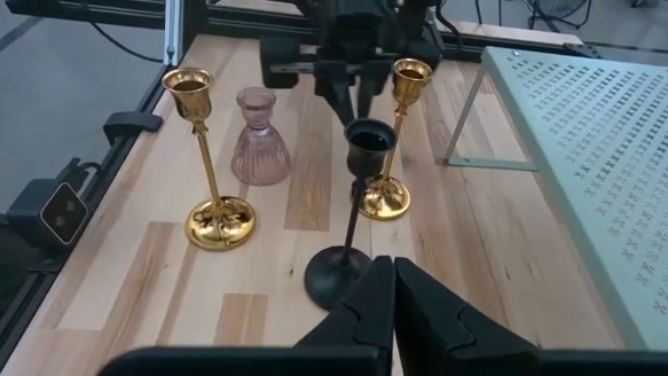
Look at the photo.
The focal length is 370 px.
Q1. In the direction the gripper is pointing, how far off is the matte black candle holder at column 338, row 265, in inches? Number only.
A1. 8.0

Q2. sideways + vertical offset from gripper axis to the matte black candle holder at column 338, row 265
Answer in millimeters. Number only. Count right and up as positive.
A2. (-29, -111)

